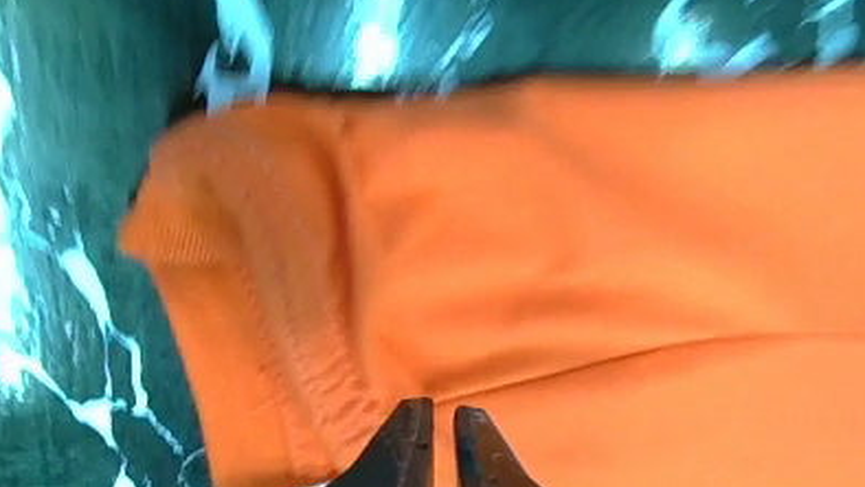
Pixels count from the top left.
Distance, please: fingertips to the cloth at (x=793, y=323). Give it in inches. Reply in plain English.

The cloth at (x=793, y=323) sits 4.5 in from the gripper's fingertips.

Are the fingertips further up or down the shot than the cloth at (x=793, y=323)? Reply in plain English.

The fingertips are further down in the shot.

